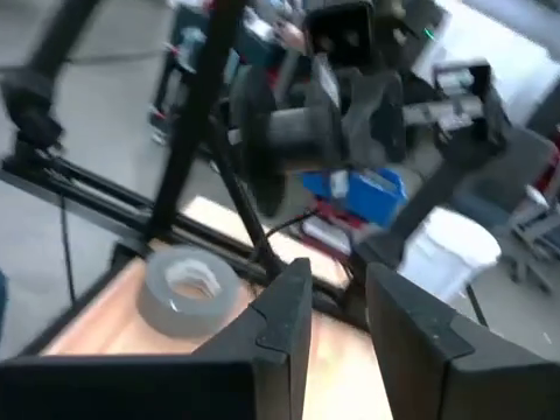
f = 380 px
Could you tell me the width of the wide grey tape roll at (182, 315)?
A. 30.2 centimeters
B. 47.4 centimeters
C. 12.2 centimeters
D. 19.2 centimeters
C
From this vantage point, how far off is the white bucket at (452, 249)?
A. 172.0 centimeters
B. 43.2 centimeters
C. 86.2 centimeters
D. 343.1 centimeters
A
